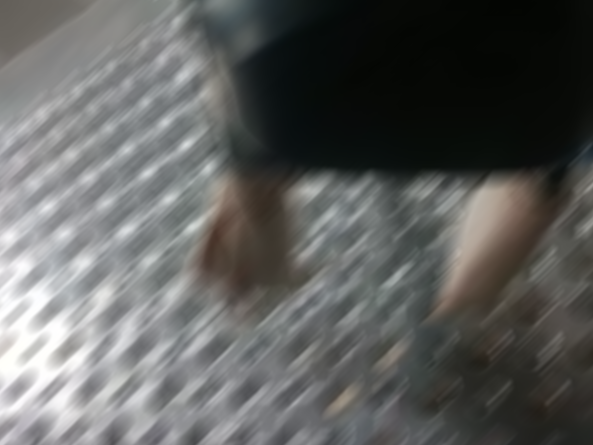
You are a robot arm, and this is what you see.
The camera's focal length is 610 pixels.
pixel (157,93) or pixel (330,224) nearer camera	Pixel (330,224).
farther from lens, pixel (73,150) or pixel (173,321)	Pixel (73,150).
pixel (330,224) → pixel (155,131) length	102 millimeters.
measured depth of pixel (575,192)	190 millimeters.
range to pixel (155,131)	273 millimeters.
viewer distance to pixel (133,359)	207 millimeters.
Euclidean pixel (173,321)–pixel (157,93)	123 millimeters.
